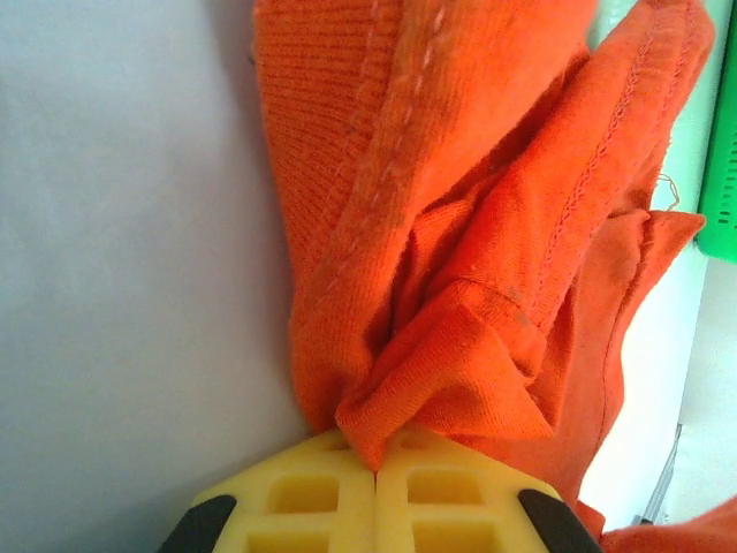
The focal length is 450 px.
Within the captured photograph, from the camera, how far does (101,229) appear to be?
5.0 cm

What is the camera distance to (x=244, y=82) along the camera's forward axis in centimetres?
6.0

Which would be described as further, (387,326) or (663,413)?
(663,413)

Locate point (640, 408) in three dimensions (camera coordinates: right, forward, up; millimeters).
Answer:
(215, 355, -105)

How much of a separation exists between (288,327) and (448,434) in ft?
0.110

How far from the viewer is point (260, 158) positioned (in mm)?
64

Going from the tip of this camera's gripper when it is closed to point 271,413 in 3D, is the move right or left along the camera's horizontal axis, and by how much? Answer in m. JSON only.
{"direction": "left", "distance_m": 0.017}

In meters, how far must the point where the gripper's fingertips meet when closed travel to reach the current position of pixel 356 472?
0.025

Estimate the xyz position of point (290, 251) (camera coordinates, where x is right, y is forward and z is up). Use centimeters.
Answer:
(-1.1, 6.6, 0.4)

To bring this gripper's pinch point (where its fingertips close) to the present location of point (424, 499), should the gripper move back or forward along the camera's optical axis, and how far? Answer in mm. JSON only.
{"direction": "back", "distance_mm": 23}

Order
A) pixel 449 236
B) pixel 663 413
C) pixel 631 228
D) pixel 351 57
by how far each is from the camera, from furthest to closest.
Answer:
pixel 663 413 → pixel 631 228 → pixel 449 236 → pixel 351 57

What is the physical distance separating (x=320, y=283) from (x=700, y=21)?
0.123m

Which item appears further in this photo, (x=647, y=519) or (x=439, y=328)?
(x=647, y=519)

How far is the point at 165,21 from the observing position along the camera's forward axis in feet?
0.169

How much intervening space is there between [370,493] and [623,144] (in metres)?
0.087

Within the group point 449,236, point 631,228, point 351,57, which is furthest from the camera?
point 631,228

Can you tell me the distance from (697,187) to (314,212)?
426mm

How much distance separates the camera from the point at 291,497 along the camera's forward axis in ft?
0.230

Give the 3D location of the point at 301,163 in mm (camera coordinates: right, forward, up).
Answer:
(-9, 61, 15)

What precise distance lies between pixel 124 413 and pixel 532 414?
0.212 ft

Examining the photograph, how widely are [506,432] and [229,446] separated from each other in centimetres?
4.5

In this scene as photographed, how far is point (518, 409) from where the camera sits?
3.00 inches

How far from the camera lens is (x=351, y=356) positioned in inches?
2.63

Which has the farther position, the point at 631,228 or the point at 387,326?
the point at 631,228

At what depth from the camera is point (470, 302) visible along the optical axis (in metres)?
0.071

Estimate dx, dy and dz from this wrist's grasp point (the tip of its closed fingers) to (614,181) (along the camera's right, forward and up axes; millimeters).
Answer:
(50, 1, 55)

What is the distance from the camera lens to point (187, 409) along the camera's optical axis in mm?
62
